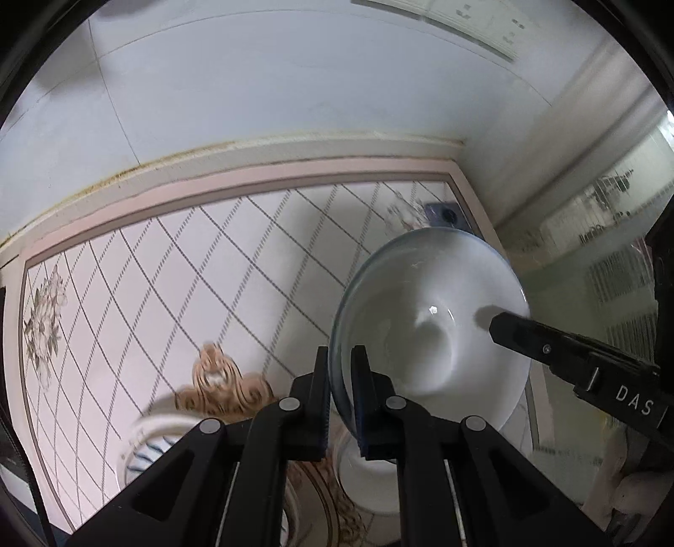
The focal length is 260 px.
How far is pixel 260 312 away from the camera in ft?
0.908

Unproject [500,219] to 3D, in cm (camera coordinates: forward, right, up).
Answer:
(40.5, 30.7, 12.3)

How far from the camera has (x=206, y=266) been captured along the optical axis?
28.4 cm

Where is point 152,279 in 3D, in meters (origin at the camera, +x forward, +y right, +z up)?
(0.263, -0.232, 0.006)

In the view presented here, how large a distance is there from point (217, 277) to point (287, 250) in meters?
0.090

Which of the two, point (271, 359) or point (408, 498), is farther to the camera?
point (271, 359)

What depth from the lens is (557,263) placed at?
35.0 centimetres

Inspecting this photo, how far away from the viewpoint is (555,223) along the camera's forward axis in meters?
0.334

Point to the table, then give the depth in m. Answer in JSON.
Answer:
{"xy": [169, 274], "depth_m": 0.270}

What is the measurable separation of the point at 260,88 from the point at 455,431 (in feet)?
1.125

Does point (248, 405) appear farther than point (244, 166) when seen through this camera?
No

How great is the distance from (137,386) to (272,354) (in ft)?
0.561

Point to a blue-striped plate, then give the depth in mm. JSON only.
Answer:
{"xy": [148, 446], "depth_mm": 186}

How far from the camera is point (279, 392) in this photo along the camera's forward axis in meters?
0.247

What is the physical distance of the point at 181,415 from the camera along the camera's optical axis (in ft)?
0.617

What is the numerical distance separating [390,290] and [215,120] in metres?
0.295

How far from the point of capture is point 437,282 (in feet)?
0.502

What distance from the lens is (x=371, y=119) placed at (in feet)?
1.034

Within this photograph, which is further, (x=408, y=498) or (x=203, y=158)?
(x=203, y=158)
